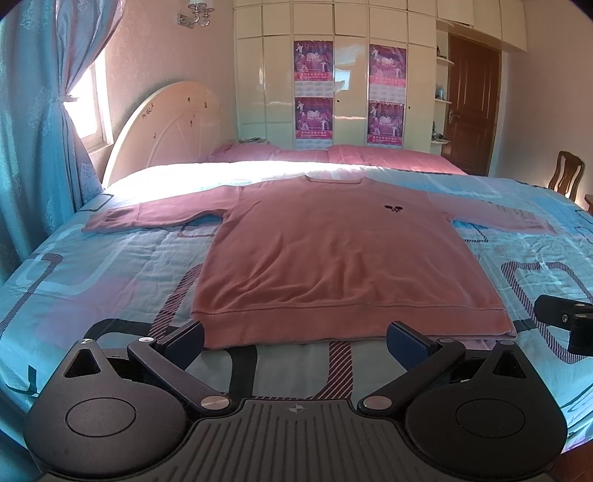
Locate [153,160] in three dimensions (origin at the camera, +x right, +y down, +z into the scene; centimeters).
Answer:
(-77.4, -49.9, 125.6)

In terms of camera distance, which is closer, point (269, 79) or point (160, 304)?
point (160, 304)

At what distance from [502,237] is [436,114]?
302.5 cm

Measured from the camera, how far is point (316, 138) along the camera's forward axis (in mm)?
2802

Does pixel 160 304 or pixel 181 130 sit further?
pixel 181 130

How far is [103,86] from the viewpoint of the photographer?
0.81m

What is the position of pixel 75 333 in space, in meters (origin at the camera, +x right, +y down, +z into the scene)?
(-0.328, 0.115, 0.292)

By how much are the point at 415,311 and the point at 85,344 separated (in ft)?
1.18

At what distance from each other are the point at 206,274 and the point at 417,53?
10.306 feet

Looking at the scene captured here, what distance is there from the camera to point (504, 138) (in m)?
2.73

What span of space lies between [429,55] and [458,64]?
704mm

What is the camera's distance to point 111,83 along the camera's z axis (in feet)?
2.81

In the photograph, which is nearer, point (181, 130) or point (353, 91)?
point (181, 130)

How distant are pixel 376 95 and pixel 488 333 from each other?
113.82 inches

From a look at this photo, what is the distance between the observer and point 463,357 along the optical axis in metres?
0.08

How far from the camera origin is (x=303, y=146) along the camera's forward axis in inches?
112.49

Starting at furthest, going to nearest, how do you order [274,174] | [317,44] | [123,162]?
[317,44] → [123,162] → [274,174]

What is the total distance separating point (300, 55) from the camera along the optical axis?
7.586ft

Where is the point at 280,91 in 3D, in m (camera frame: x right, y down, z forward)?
(-0.200, -1.735, 2.550)

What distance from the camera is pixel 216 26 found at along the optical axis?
174.9cm

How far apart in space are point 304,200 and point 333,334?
393 mm

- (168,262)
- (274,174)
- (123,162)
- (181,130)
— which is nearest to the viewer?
(168,262)

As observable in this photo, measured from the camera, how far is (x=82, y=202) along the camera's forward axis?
0.66 m
